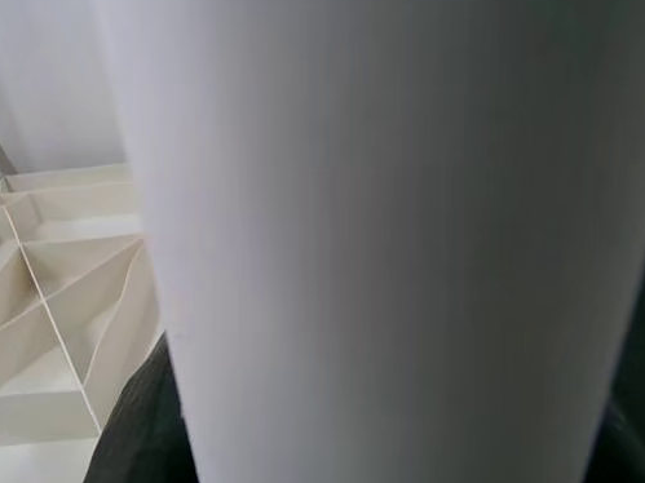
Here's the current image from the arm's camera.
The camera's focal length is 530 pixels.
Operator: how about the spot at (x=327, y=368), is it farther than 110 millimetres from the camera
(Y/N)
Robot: N
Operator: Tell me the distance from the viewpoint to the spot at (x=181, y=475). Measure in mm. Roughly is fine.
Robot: 65
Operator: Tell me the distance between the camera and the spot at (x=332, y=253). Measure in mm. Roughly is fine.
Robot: 52
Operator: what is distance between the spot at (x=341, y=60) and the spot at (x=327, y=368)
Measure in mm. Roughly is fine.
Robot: 32
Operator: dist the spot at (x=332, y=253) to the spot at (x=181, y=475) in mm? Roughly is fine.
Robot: 36
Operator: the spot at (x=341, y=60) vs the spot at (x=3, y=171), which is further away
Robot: spot at (x=3, y=171)
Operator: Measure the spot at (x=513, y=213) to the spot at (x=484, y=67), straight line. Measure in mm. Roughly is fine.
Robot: 14
